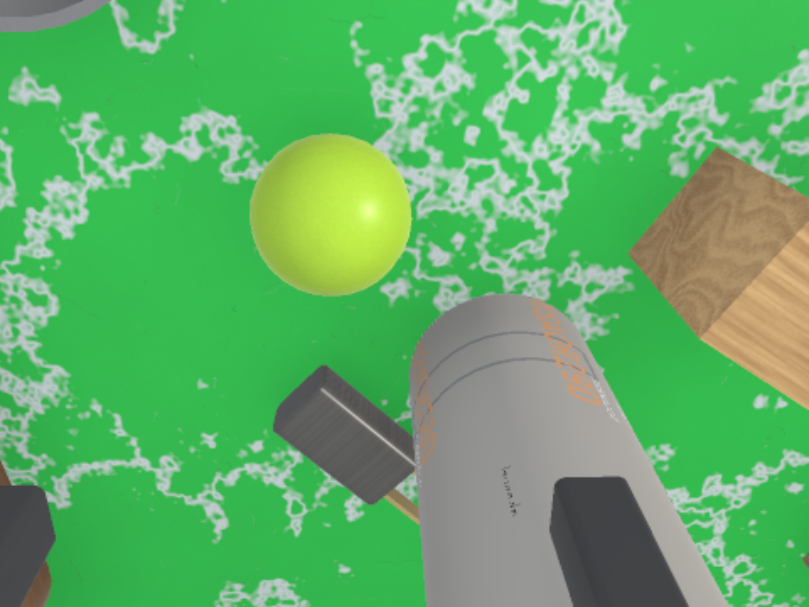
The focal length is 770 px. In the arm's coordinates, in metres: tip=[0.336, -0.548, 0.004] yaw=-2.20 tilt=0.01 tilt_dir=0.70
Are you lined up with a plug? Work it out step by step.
Plug: pixel (348, 439)
Where the gripper would land: (331, 285)
Offset right in the image ≈ 0.002 m
Offset up in the image ≈ -0.057 m
Image right, in the arm's axes = (cos(yaw), sin(yaw)) = (cos(-2.20), sin(-2.20)) = (-0.589, -0.808)
Image up, in the arm's axes = (-sin(yaw), cos(yaw)) = (0.808, -0.589)
Move = offset right · image right + offset up · image up = 0.002 · (-0.589, -0.808) + (-0.057) · (0.808, -0.589) = (-0.047, 0.032) m
New position = tip + move = (0.336, -0.548) + (-0.047, 0.032) = (0.289, -0.516) m
Distance to move = √((-0.047)² + 0.032²) = 0.057 m
Lined up (within 0.02 m)? 0.057 ≥ 0.02, so no
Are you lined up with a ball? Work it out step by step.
Ball: pixel (331, 214)
Where the gripper would land: (331, 285)
Offset right in the image ≈ 0.000 m
Offset up in the image ≈ 0.019 m
Image right, in the arm's axes = (cos(yaw), sin(yaw)) = (cos(-2.20), sin(-2.20)) = (-0.589, -0.808)
Image up, in the arm's axes = (-sin(yaw), cos(yaw)) = (0.808, -0.589)
Move = offset right · image right + offset up · image up = 0.000 · (-0.589, -0.808) + 0.019 · (0.808, -0.589) = (0.015, -0.011) m
New position = tip + move = (0.336, -0.548) + (0.015, -0.011) = (0.351, -0.559) m
Distance to move = √(0.015² + (-0.011)²) = 0.019 m
Lined up (within 0.02 m)? 0.019 < 0.02, so yes
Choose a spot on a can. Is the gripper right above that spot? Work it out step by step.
Can: pixel (509, 447)
Where the gripper would land: (331, 285)
Offset right in the image ≈ 0.037 m
Offset up in the image ≈ -0.018 m
Image right, in the arm's axes = (cos(yaw), sin(yaw)) = (cos(-2.20), sin(-2.20)) = (-0.589, -0.808)
Image up, in the arm's axes = (-sin(yaw), cos(yaw)) = (0.808, -0.589)
Move = offset right · image right + offset up · image up = 0.037 · (-0.589, -0.808) + (-0.018) · (0.808, -0.589) = (-0.036, -0.019) m
New position = tip + move = (0.336, -0.548) + (-0.036, -0.019) = (0.300, -0.567) m
Distance to move = √((-0.036)² + (-0.019)²) = 0.041 m
Lined up (within 0.02 m)? 0.041 ≥ 0.02, so no
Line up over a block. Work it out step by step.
Block: pixel (784, 290)
Where the gripper would land: (331, 285)
Offset right in the image ≈ 0.097 m
Offset up in the image ≈ 0.005 m
Image right, in the arm's axes = (cos(yaw), sin(yaw)) = (cos(-2.20), sin(-2.20)) = (-0.589, -0.808)
Image up, in the arm's axes = (-sin(yaw), cos(yaw)) = (0.808, -0.589)
Move = offset right · image right + offset up · image up = 0.097 · (-0.589, -0.808) + 0.005 · (0.808, -0.589) = (-0.053, -0.081) m
New position = tip + move = (0.336, -0.548) + (-0.053, -0.081) = (0.283, -0.629) m
Distance to move = √((-0.053)² + (-0.081)²) = 0.097 m
Lined up before moving (within 0.02 m)? 0.097 ≥ 0.02, so no
